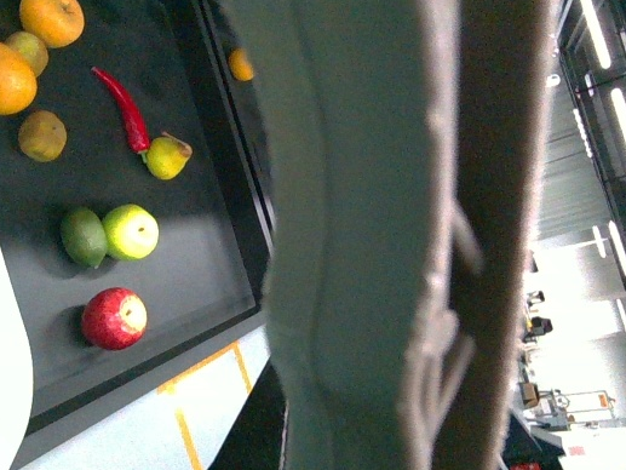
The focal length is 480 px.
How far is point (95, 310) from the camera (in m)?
0.596
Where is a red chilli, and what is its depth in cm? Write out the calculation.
Pixel: (138, 141)
Edge pixels: (106, 72), (145, 150)
Size in pixels = √((145 − 106)² + (150 − 72)²) = 87 px
True size ≈ 13.5 cm
Depth = focal length × true size ÷ size in pixels = 480 × 13.5 ÷ 87 = 74.5 cm
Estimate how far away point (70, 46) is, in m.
0.719
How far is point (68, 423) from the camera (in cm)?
53.9
